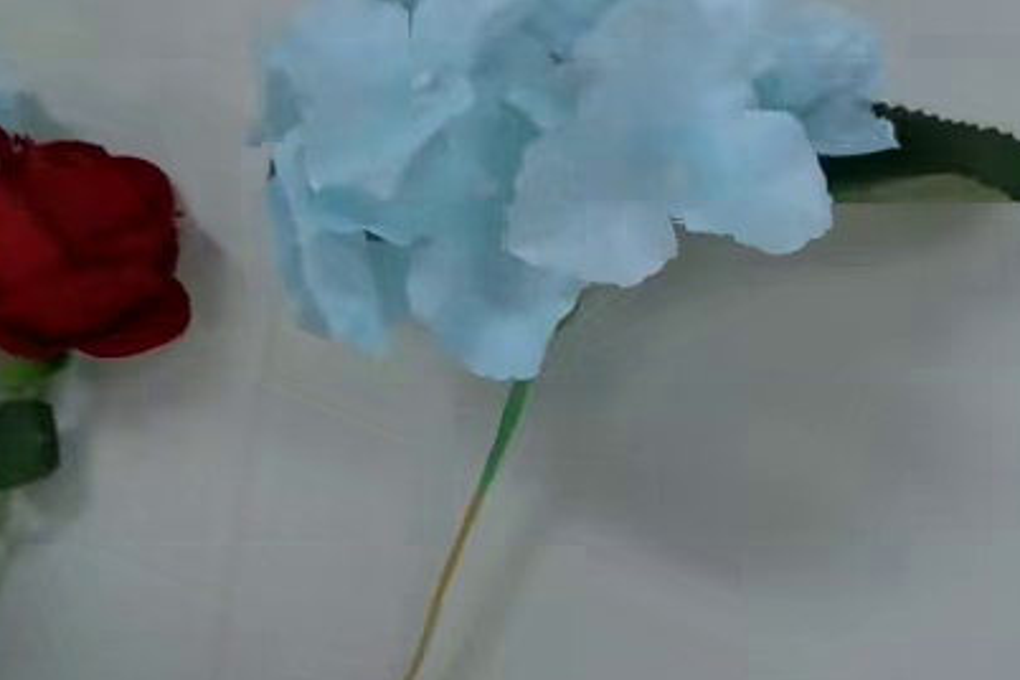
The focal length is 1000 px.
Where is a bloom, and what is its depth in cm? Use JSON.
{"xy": [49, 249], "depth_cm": 30.0}
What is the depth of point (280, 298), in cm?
33.8
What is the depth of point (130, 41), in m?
0.37
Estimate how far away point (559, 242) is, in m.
0.18
